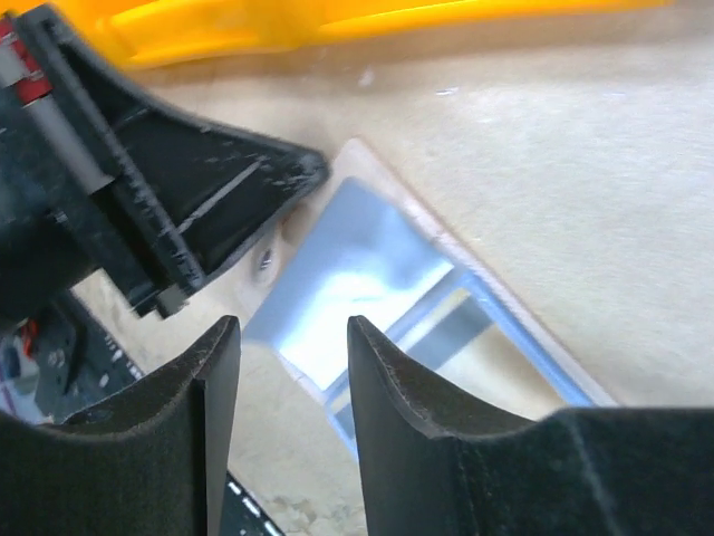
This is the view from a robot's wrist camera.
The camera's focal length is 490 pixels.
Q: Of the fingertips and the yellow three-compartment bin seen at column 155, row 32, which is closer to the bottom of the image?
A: the fingertips
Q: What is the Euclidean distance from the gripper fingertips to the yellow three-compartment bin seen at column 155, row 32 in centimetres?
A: 16.4 centimetres
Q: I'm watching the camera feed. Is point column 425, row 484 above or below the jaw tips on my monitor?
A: below
